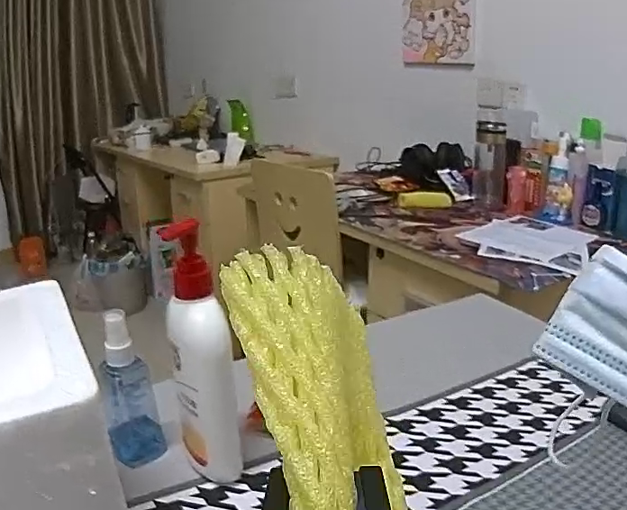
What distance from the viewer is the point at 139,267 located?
2551mm

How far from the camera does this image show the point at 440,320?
69.2 cm

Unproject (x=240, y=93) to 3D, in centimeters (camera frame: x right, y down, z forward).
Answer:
(-37.0, -84.0, 276.5)

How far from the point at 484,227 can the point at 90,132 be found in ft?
10.294

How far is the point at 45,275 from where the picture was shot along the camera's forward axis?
10.138 feet

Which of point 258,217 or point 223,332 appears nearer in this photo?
point 223,332

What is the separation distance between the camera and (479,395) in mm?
523

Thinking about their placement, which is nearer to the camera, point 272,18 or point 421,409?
point 421,409

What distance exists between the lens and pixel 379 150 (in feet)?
5.865

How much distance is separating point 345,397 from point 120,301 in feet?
8.463

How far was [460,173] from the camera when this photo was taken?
144.9 cm

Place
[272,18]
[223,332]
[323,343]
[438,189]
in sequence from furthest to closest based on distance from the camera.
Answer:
[272,18] > [438,189] > [223,332] > [323,343]

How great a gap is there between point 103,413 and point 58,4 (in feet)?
12.505

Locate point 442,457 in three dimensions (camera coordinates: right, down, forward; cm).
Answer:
(10.8, 16.6, 43.1)

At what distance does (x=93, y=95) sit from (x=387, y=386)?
3.566m

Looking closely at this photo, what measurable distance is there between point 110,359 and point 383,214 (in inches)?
35.46

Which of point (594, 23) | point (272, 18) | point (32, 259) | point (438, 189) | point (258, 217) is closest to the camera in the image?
point (594, 23)

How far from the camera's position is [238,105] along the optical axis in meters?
2.699

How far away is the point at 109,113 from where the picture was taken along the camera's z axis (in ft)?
11.738

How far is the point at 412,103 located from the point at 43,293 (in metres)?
1.590

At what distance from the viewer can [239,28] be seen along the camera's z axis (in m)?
2.675

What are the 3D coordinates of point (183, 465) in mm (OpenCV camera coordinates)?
(-108, 169, 422)

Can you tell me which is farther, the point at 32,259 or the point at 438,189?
the point at 32,259
